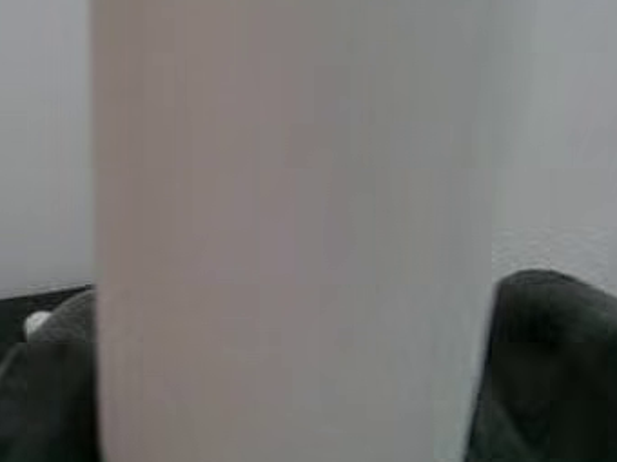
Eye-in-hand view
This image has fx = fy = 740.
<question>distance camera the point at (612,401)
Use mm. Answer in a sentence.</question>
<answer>Measured from the camera, the point at (612,401) is 70 mm away.</answer>
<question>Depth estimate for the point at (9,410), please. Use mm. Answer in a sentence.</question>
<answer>The point at (9,410) has a depth from the camera of 59 mm.</answer>
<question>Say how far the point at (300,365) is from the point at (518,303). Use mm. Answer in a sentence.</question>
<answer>The straight-line distance between the point at (300,365) and the point at (518,303) is 40 mm.</answer>
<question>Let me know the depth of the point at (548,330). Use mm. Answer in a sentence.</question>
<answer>The camera is separated from the point at (548,330) by 81 mm.</answer>
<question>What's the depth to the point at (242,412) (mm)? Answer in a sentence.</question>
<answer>In camera coordinates, the point at (242,412) has a depth of 56 mm.</answer>
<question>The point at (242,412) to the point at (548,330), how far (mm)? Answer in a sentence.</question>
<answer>In the real scene, the point at (242,412) and the point at (548,330) are separated by 40 mm, point to point.</answer>
